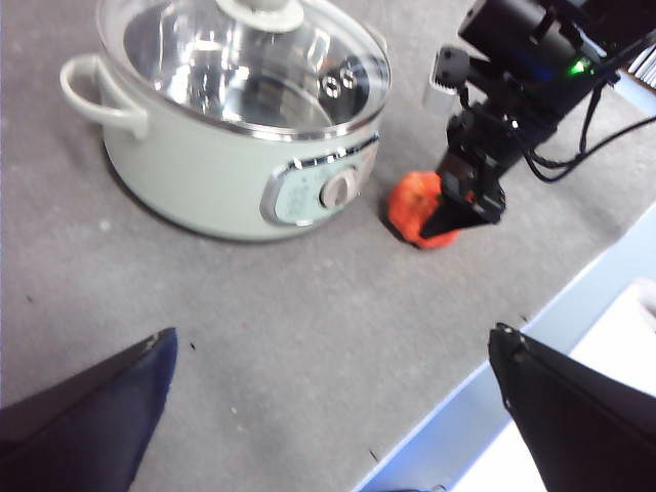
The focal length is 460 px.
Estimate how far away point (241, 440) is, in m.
0.334
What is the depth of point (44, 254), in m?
0.379
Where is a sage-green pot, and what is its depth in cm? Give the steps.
Position in the image: (194, 174)
Endpoints: (89, 121), (380, 121)
Size in pixels = 380 − 89 = 291 px
Actual size ≈ 21.7 cm
Depth = focal length × actual size ÷ size in pixels = 460 × 21.7 ÷ 291 = 34.3 cm
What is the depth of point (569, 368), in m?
0.103
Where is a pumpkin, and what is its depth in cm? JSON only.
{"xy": [415, 205], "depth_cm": 46.2}
